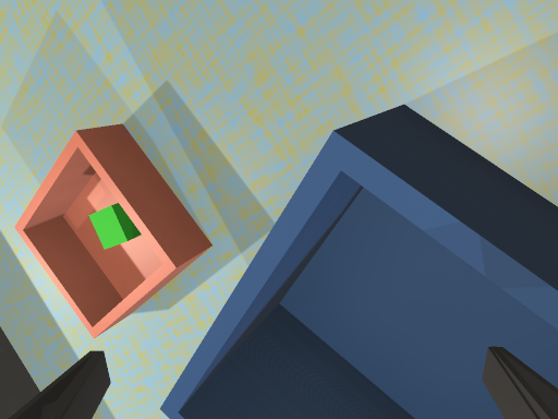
| camera-to-cube near (113, 226) distance | 23.6 centimeters. |
| the point at (191, 370) to the point at (181, 60) straight line | 15.2 centimeters. |
| closest to lens, the bin near (384, 287) or the tray near (77, 241) | The bin. |
